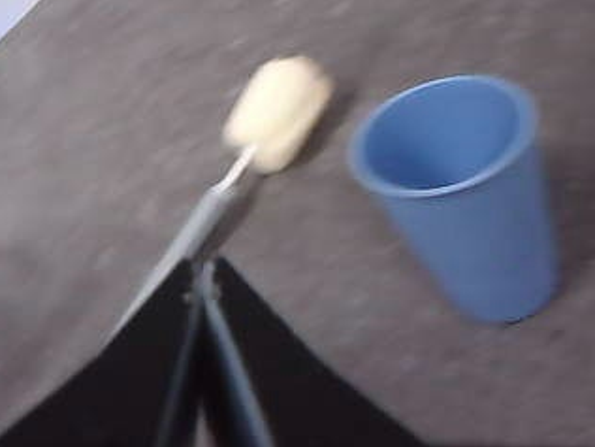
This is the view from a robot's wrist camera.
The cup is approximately 7.6 cm in width.
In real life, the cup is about 12.0 cm long.
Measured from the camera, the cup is 43.8 cm away.
